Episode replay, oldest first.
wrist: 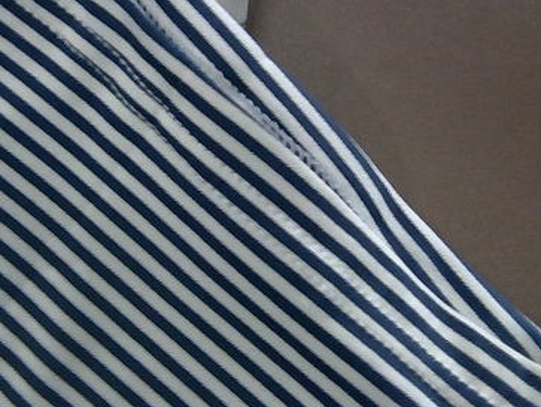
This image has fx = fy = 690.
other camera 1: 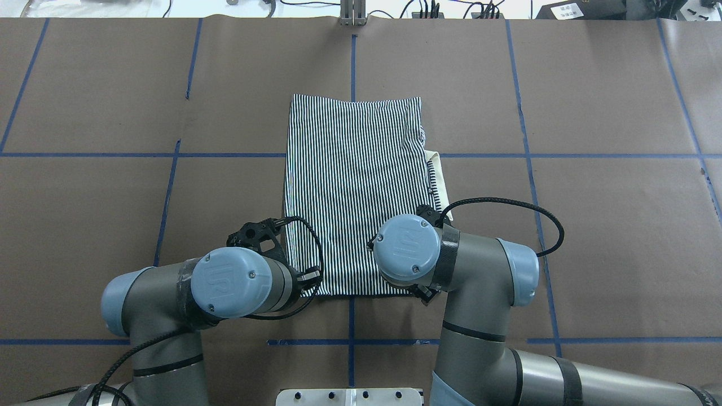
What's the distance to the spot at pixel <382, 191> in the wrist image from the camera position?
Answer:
Estimated at 0.179 m.
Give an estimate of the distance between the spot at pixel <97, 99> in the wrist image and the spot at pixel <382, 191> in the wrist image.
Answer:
I'd say 0.077 m.
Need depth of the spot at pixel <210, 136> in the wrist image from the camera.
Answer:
Around 0.173 m.
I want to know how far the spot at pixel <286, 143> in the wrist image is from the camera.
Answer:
The spot at pixel <286, 143> in the wrist image sits about 0.175 m away.
